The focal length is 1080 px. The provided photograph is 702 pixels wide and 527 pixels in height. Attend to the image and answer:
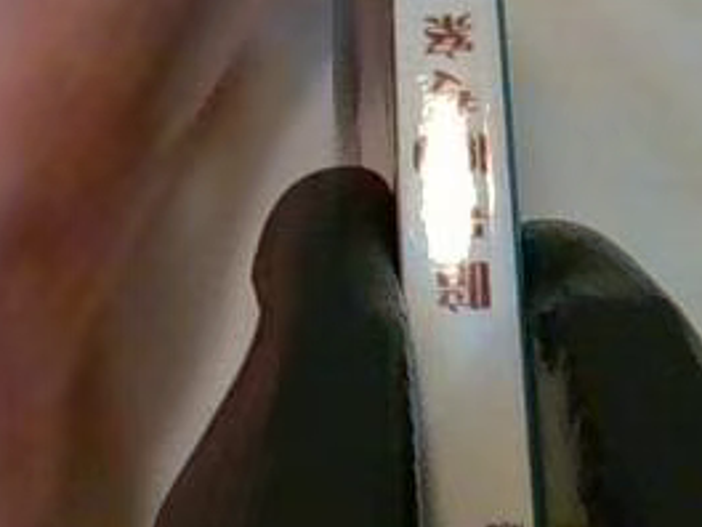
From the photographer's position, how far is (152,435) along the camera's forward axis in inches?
9.13

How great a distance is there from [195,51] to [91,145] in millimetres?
38

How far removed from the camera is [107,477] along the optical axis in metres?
0.225

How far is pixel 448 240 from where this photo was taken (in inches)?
3.23

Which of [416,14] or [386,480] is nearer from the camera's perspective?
[386,480]

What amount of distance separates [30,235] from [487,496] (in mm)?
115

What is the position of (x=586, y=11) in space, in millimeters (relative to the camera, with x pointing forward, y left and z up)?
(305, -68, 72)

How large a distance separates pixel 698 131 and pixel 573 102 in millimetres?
33

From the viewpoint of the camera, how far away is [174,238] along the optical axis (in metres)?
0.263

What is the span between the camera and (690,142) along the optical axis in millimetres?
267

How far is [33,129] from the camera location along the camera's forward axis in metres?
0.174

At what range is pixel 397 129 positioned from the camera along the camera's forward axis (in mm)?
86

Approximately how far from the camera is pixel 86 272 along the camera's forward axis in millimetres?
187

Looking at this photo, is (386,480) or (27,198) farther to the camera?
(27,198)

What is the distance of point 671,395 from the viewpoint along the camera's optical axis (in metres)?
0.068

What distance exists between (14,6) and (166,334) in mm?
92

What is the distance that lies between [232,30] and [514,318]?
160 mm

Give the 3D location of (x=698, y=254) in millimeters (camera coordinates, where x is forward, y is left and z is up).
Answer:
(246, -79, 2)

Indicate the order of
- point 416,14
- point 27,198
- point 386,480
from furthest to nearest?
point 27,198
point 416,14
point 386,480

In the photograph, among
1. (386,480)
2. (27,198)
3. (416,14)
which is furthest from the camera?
(27,198)

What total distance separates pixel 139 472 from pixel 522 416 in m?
0.163

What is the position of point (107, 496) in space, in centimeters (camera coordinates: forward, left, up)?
(22.2, 4.9, -4.6)

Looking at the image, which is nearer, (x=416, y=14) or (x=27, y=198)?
(x=416, y=14)
